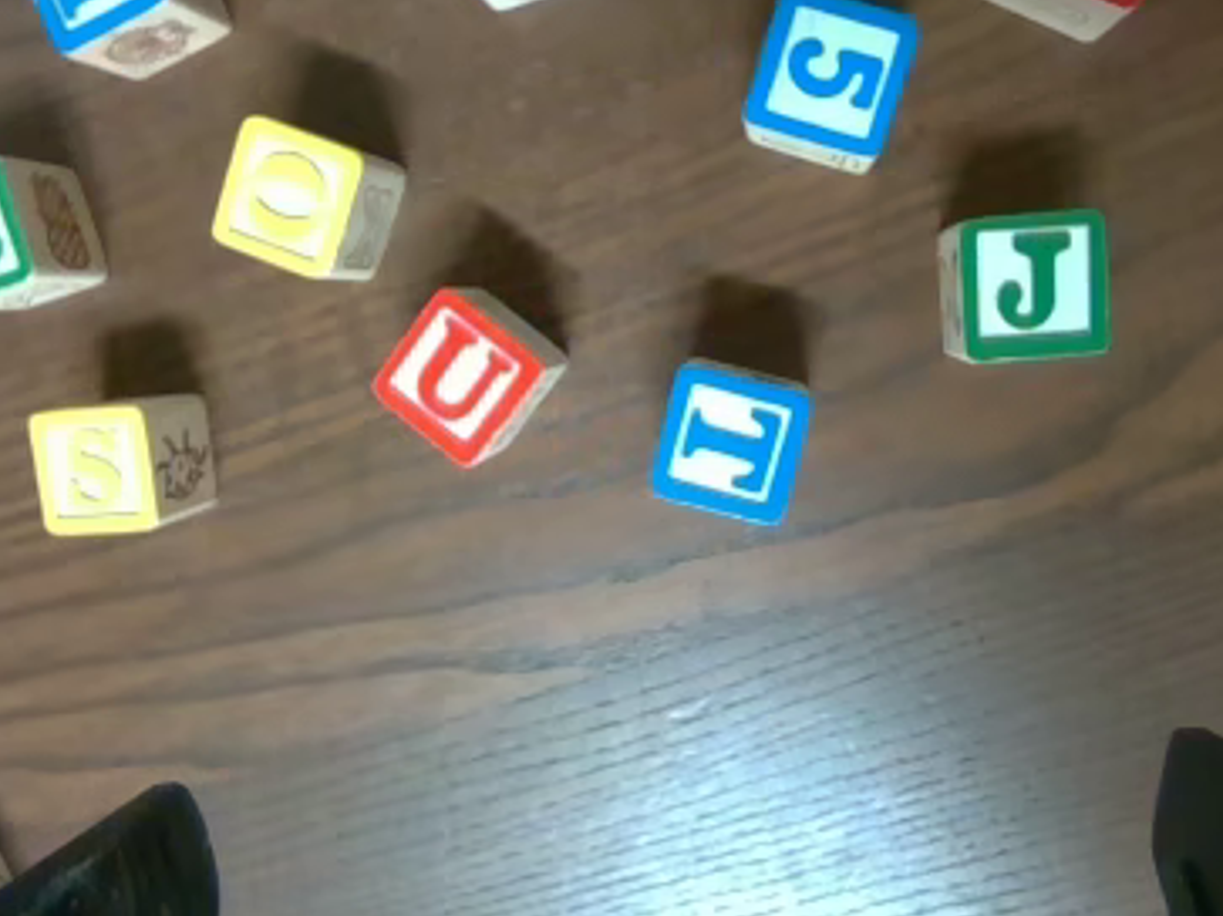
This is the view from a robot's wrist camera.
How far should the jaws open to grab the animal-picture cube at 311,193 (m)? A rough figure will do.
0.04m
